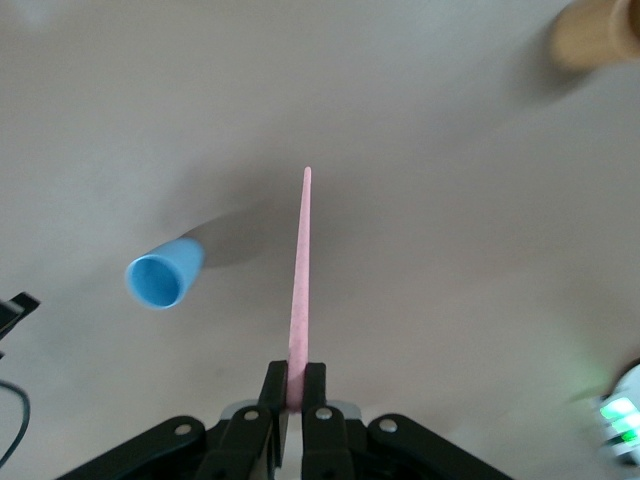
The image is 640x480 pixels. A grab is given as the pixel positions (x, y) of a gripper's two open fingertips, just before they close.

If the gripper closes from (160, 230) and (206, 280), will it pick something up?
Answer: No

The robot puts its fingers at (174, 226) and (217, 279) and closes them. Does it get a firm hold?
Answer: No

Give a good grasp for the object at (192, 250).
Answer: [[139, 250], [190, 296]]

